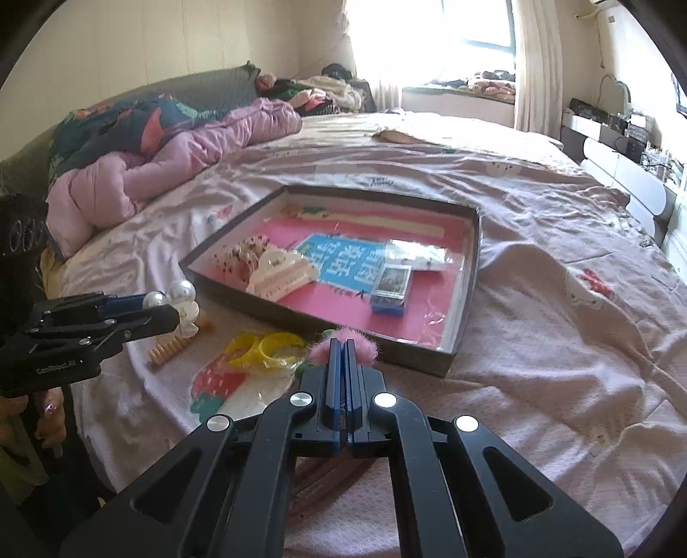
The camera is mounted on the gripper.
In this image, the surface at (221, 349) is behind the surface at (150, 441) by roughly 0.078 meters.
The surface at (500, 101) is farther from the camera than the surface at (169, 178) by 1.101 meters.
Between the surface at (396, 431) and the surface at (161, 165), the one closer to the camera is the surface at (396, 431).
